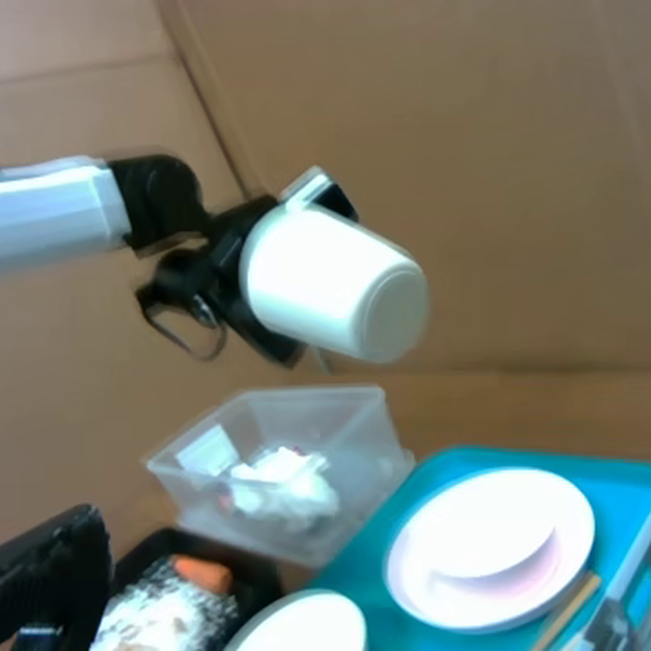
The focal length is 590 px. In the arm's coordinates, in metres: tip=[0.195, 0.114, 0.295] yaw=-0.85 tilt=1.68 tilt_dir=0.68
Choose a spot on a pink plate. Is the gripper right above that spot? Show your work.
Pink plate: pixel (483, 590)
Going straight down, the gripper lands: below the image
Gap right in the image: about -0.036 m
Gap up in the image: about 0.297 m
Image right, in the arm's axes = (cos(yaw), sin(yaw)) = (cos(-0.85), sin(-0.85)) = (0.660, -0.751)
Image up, in the arm's axes = (-sin(yaw), cos(yaw)) = (0.751, 0.660)
Move = gap right * image right + gap up * image up = -0.036 * (0.660, -0.751) + 0.297 * (0.751, 0.660) = (0.199, 0.223) m
New position = tip + move = (0.195, 0.114) + (0.199, 0.223) = (0.394, 0.337) m
Distance to move = sqrt(0.199^2 + 0.223^2) = 0.299 m
Lined up (within 0.02 m)? 0.299 >= 0.02, so no
